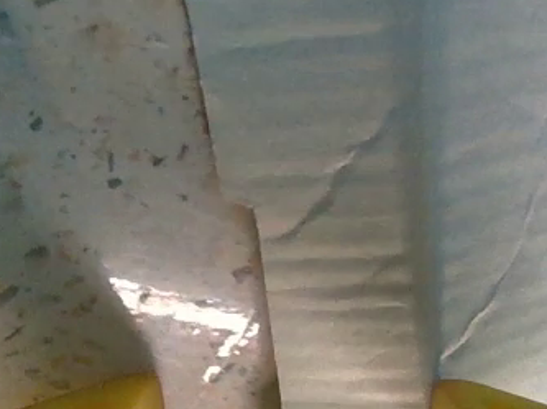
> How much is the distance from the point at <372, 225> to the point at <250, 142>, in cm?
about 2.4 centimeters
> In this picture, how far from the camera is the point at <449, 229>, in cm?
about 9.9 centimeters
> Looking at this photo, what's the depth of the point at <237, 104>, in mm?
about 78 millimeters
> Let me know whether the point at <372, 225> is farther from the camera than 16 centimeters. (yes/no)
no
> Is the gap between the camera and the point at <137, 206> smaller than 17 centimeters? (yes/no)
yes
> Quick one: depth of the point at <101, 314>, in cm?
about 8.7 centimeters
